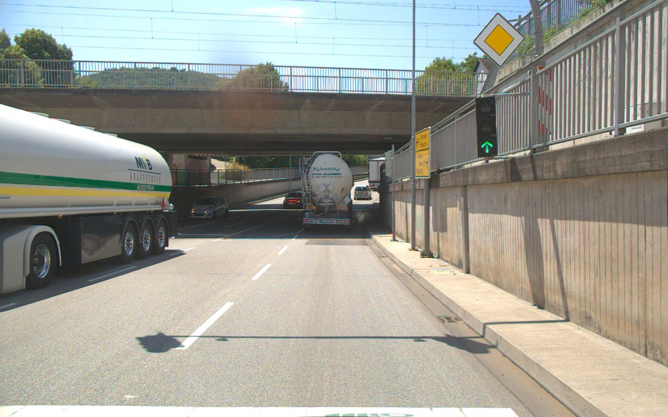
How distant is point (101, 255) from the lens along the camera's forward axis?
12.5 meters

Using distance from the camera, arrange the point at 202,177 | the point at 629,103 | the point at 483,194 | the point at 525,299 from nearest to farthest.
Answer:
the point at 629,103
the point at 525,299
the point at 483,194
the point at 202,177

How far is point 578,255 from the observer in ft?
22.3

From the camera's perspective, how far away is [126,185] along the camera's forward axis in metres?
14.3

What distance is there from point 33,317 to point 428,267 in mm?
8248

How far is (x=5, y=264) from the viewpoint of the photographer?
8968 mm

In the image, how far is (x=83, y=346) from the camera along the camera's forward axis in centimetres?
636

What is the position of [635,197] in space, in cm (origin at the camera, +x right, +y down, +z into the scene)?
(288, -7, 546)

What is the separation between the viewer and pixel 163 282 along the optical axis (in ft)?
38.1

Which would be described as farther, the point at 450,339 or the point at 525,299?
the point at 525,299

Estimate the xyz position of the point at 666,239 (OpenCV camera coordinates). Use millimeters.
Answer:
(2908, 296, 4999)

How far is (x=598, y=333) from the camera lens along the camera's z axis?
6.24 meters

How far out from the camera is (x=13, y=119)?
397 inches

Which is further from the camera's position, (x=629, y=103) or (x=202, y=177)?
(x=202, y=177)

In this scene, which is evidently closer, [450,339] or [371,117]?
[450,339]

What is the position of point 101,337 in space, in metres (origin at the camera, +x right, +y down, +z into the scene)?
(-2.85, 1.52, 6.73)

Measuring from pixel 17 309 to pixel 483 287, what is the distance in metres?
7.59

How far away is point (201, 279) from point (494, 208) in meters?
6.30

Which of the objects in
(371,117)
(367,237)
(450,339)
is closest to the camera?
(450,339)

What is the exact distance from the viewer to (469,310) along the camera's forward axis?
796cm

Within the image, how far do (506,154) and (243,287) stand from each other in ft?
17.9

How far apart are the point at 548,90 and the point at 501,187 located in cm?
195

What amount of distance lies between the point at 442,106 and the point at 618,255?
80.3ft
